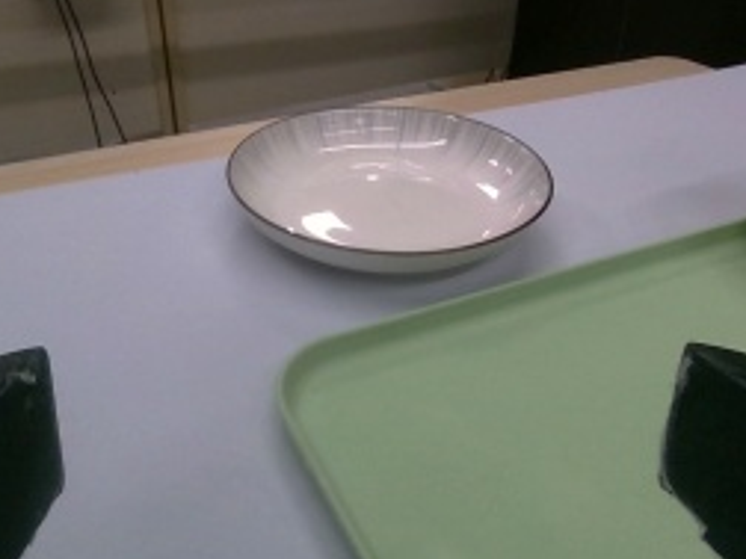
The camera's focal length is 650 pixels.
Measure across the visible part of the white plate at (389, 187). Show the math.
Physical span ≈ 17.5 cm
Edges: (232, 189), (552, 189)
Apparent span = 552 − 232 = 320 px
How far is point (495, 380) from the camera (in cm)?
27.2
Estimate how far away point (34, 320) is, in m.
0.308
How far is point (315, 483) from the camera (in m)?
0.232
